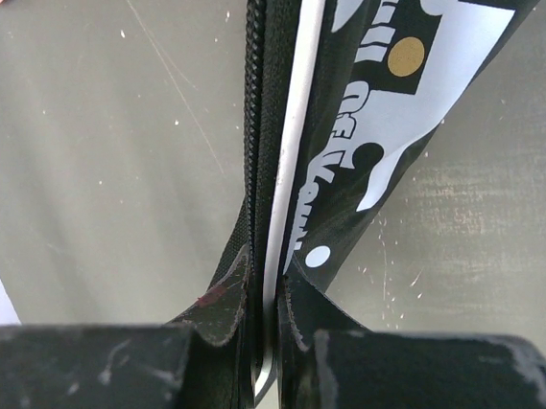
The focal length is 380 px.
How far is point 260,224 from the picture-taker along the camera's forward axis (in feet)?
0.330

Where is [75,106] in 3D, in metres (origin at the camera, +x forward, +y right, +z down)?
(0.387, -0.204, -0.101)

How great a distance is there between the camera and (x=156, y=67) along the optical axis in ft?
1.017

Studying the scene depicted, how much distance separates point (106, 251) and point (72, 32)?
9.36 inches

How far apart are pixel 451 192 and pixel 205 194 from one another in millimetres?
196

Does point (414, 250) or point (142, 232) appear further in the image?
point (142, 232)

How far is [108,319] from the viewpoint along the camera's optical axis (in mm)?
498

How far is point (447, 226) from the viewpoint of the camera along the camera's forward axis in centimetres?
22.6

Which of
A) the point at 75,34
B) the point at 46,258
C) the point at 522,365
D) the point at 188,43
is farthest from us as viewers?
the point at 46,258

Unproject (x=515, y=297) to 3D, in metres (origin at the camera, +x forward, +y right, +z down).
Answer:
(0.218, 0.144, 0.055)

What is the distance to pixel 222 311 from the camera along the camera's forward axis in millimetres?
84

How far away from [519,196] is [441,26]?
10.5 centimetres

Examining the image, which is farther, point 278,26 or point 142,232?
point 142,232

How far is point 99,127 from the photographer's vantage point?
14.84 inches

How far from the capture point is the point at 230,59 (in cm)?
27.0

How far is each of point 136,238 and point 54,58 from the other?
0.202 metres

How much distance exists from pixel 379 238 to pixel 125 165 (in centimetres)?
25.7

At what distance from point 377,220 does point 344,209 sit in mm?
70

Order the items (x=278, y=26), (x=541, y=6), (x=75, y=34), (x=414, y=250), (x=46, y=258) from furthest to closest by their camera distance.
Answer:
(x=46, y=258) → (x=75, y=34) → (x=414, y=250) → (x=541, y=6) → (x=278, y=26)

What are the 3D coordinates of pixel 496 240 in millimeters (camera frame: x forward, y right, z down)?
(214, 129, 21)

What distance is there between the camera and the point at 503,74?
0.186 m

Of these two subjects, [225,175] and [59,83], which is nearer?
[225,175]

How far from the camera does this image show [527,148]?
0.191 m
